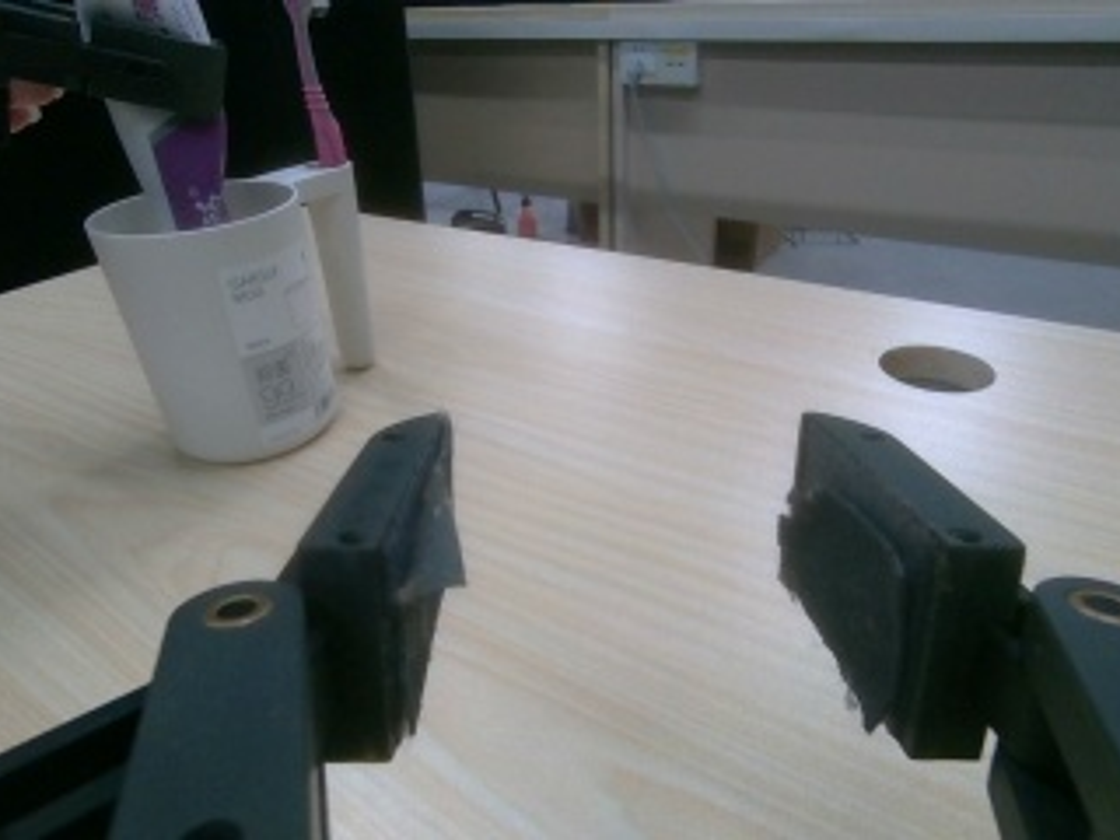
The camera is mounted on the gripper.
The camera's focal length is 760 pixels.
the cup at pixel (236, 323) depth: 0.28 m
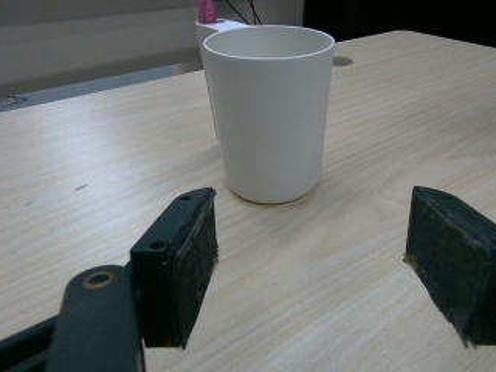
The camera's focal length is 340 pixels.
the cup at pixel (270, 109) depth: 0.18 m
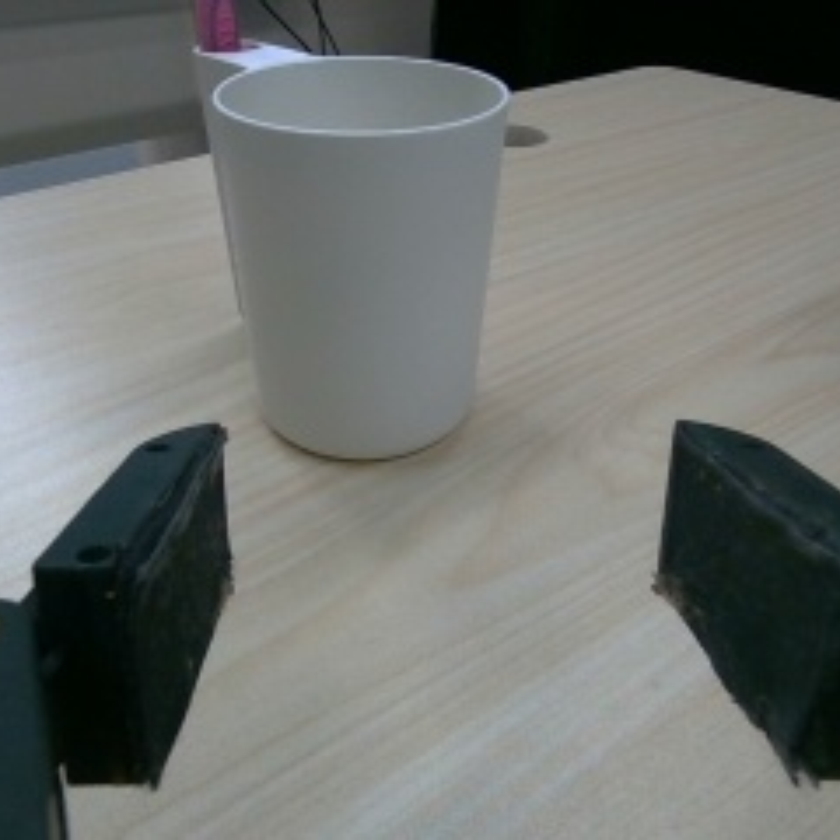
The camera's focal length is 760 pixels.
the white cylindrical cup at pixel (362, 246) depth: 0.18 m
